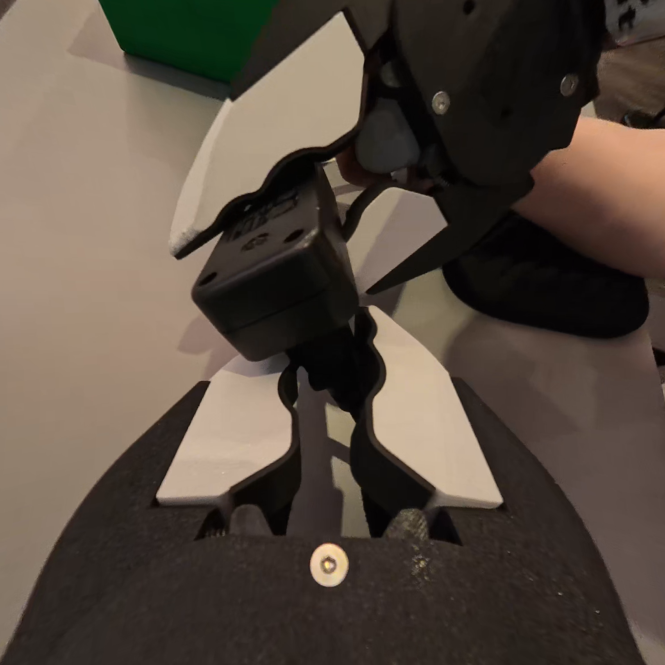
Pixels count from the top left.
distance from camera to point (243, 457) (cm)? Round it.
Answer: 7
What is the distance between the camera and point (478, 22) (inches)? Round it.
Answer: 4
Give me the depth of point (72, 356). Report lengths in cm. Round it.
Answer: 19
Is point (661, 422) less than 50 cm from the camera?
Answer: yes
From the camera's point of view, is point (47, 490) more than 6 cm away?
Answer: yes
